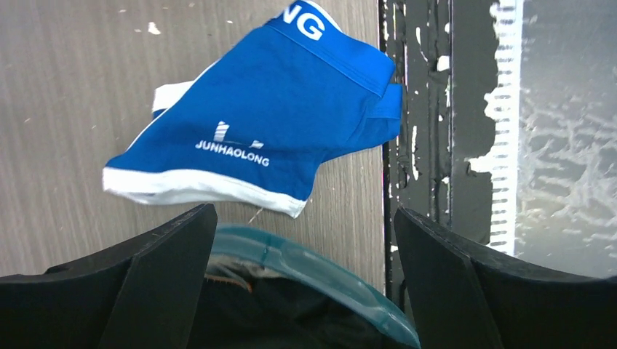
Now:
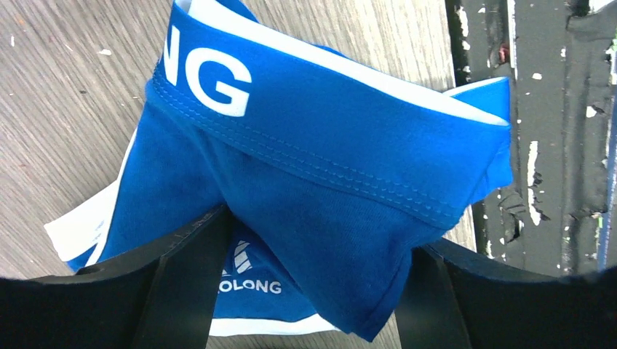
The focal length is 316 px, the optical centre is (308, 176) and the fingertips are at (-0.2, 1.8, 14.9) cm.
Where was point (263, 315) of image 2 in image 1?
[252, 181]
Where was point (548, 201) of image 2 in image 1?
[422, 166]
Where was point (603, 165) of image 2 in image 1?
[447, 149]
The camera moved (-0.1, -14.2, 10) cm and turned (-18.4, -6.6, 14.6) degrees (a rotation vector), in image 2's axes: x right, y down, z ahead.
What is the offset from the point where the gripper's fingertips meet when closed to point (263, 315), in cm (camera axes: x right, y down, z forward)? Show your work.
Match in image 1: (252, 181)
Lens distortion: small
With the camera's turn undone = (252, 181) rotated by (18.4, 6.6, -14.6) degrees = (277, 88)
Shift in y = 88 − 315 = -227 px
Pixels from centre = 88 − 176 = -88 px
Depth = (focal length × move down − pixels from centre × move ahead) / shift = (316 × (-14.2) − (-88) × 10) / (-227) = (-4487.2 − (-880)) / (-227) = -3607.2 / (-227) = 15.9 cm
Right of the camera = (x − centre x) × depth / focal length = (263 − 308) × 15.9 / 316 = -2.3 cm
Down from the camera = (y − centre y) × depth / focal length = (315 − 176) × 15.9 / 316 = 7.0 cm
From the fingertips = (right, down, depth) − fingertips = (-2.3, 7.0, 15.9) − (-0.2, 1.8, 14.9) = (-2.1, 5.2, 1.0) cm
Between the fingers? no
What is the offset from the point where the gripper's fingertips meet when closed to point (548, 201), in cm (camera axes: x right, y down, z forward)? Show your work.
Match in image 1: (422, 166)
Lens distortion: small
With the camera's turn undone = (422, 166) rotated by (18.4, 6.6, -14.6) degrees = (455, 19)
Shift in y = 19 − 201 = -182 px
Pixels from centre = 19 − 176 = -157 px
Depth = (focal length × move down − pixels from centre × move ahead) / shift = (316 × (-14.2) − (-157) × 10) / (-182) = (-4487.2 − (-1570)) / (-182) = -2917.2 / (-182) = 16.0 cm
Right of the camera ≈ 12.4 cm
Down from the camera ≈ 1.3 cm
From the fingertips = (right, down, depth) − fingertips = (12.4, 1.3, 16.0) − (-0.2, 1.8, 14.9) = (12.6, -0.5, 1.1) cm
Between the fingers? no
